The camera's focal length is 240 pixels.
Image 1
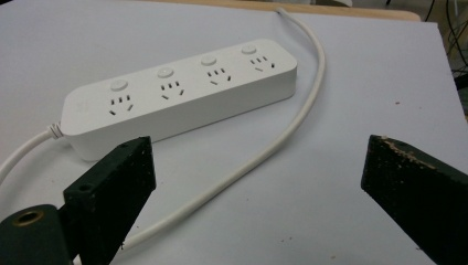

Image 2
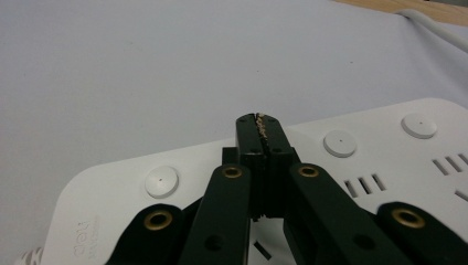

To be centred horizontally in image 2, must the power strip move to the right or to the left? Left.
